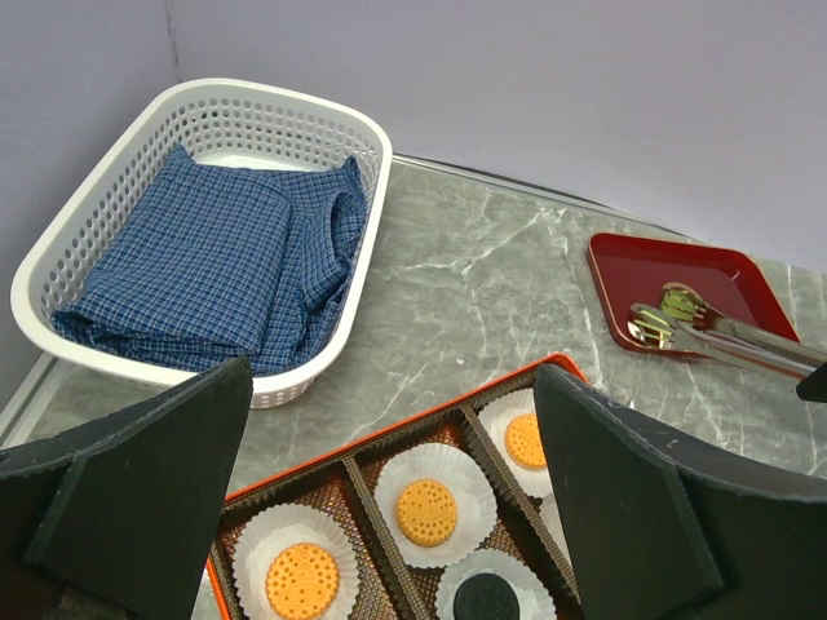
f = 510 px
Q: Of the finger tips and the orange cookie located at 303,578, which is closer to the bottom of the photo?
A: The orange cookie located at 303,578
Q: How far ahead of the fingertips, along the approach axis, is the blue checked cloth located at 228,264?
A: 9.1 inches
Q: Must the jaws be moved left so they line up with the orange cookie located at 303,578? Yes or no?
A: Yes
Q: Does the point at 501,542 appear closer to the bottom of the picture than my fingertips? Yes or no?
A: Yes
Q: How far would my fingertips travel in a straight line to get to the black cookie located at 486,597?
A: 11.1 inches
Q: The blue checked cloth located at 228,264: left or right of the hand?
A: Left
